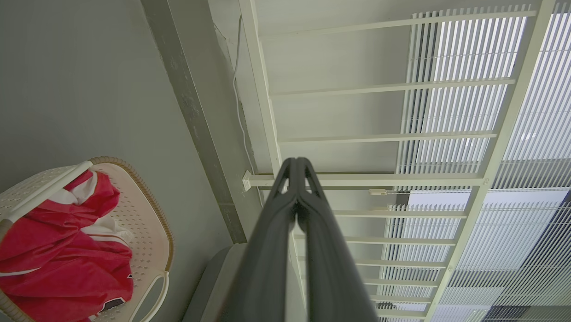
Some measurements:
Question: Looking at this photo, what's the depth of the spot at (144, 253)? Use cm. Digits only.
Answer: 47

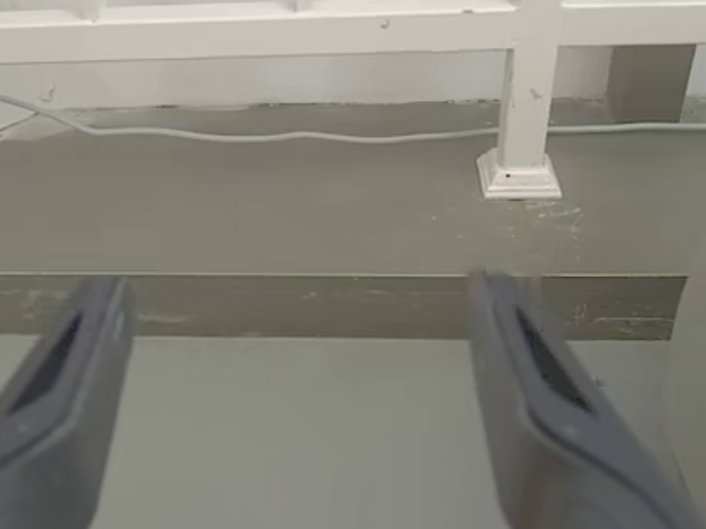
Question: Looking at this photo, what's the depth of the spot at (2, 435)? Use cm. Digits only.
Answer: 8

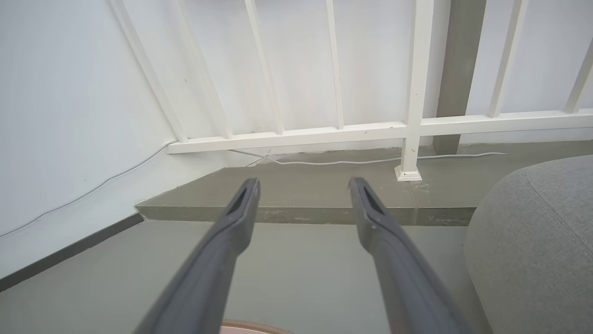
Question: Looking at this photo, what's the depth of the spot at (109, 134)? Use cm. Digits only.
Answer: 74

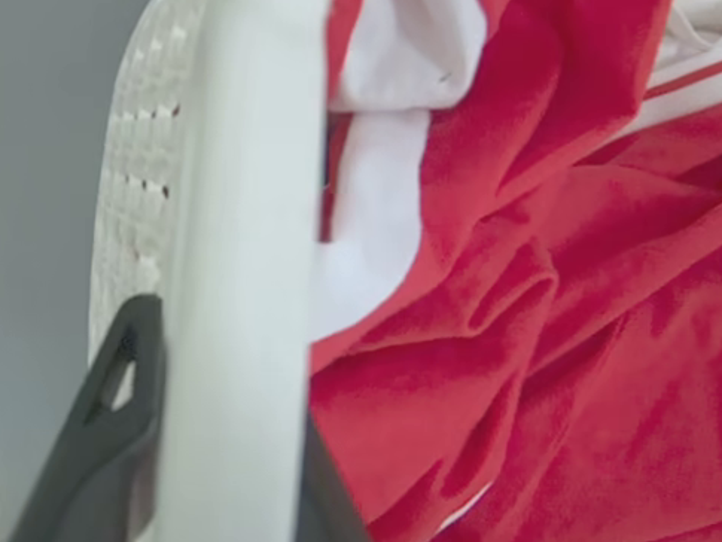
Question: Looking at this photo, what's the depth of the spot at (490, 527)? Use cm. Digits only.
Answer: 19

